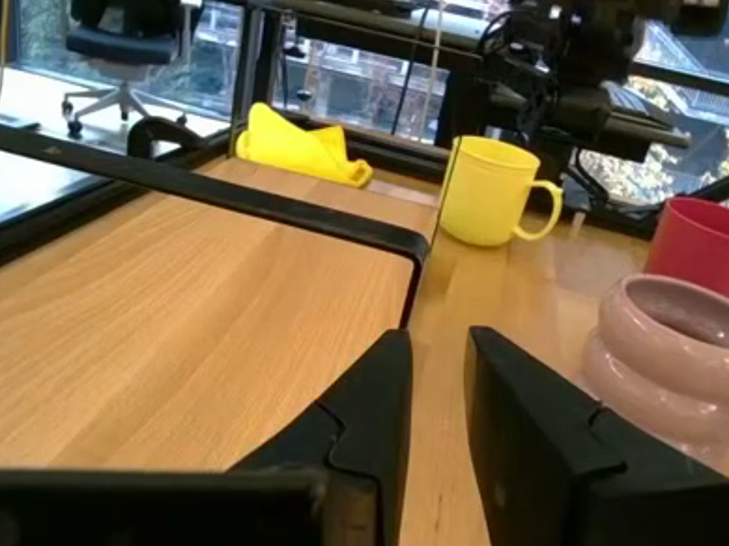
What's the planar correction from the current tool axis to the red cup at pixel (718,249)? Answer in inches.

7.5 right, then 2.7 down

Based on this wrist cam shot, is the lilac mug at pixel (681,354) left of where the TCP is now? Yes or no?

No

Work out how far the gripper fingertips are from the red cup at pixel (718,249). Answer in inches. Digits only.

12.5

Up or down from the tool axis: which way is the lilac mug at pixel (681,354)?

down

